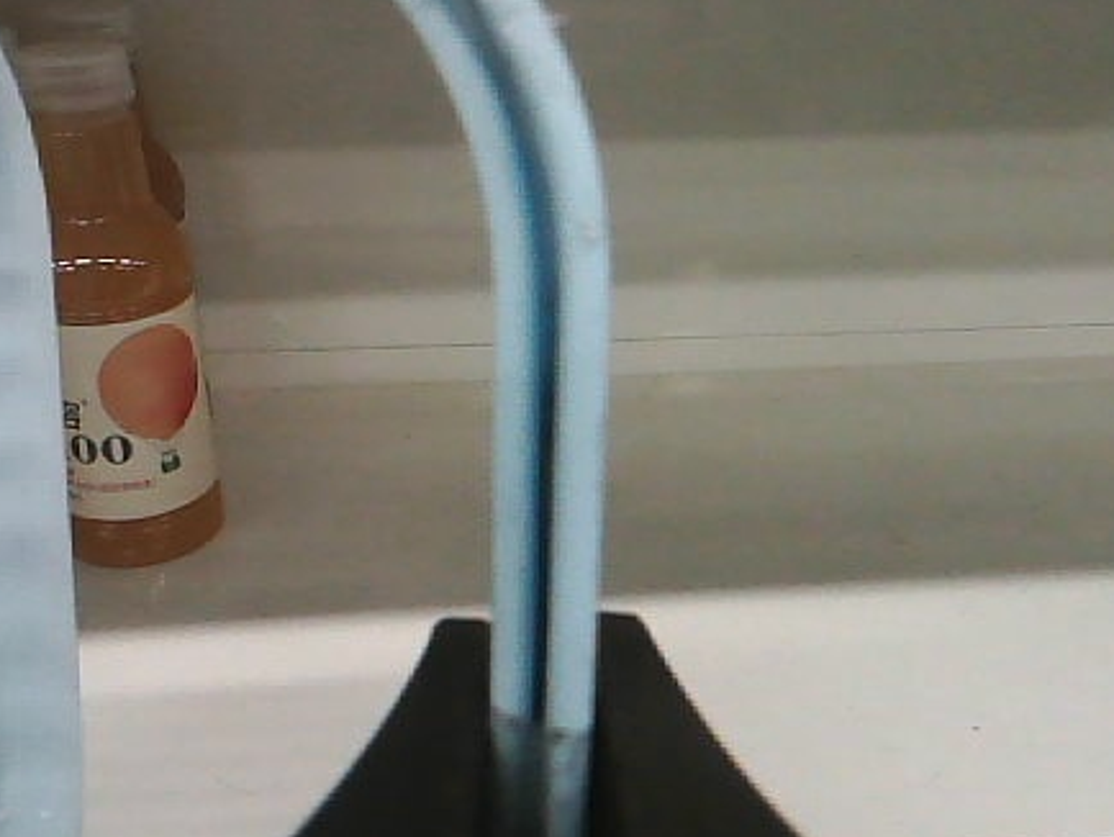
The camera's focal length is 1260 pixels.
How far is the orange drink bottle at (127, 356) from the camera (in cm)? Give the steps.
Real span ≈ 21.5 cm
Endpoints: (86, 21), (154, 564)
Apparent span = sqrt((154 - 86)^2 + (564 - 21)^2) = 547 px
Distance from the camera = focal length * real span / apparent span = 1260 * 21.5 / 547 = 49.5 cm
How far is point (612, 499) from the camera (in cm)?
53.8
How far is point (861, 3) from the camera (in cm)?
59.5
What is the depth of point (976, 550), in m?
0.505
